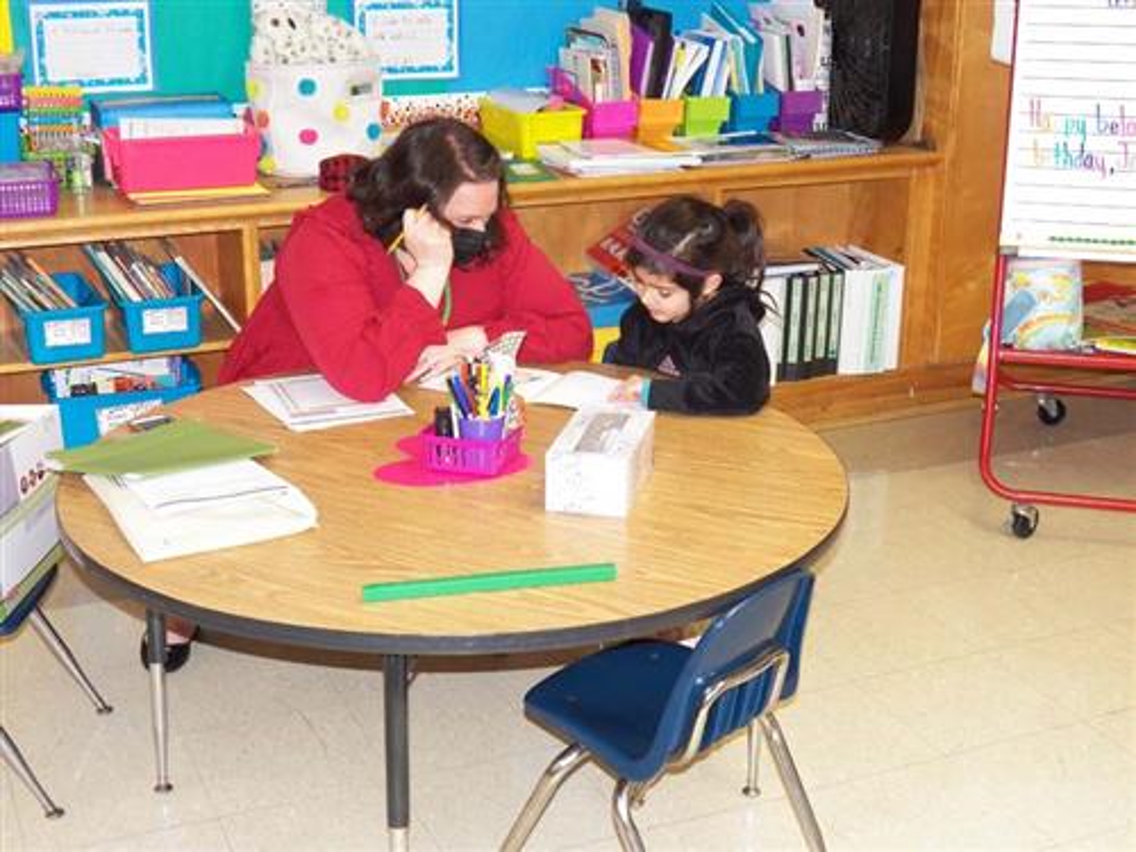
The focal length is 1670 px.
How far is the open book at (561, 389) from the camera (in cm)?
295.1
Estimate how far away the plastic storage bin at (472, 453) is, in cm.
253.7
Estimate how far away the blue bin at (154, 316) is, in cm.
391.4
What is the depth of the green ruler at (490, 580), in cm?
218.6
